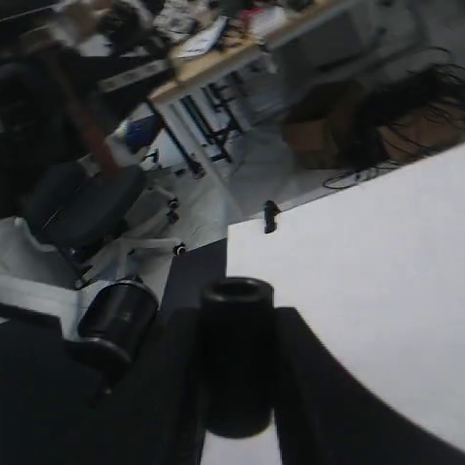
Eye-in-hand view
### Would you say the box seen at [316, 128] is wider than 0.14m? Return a boolean.
True

### What depth would a depth sensor at the camera report for the box seen at [316, 128] in meters?
2.07

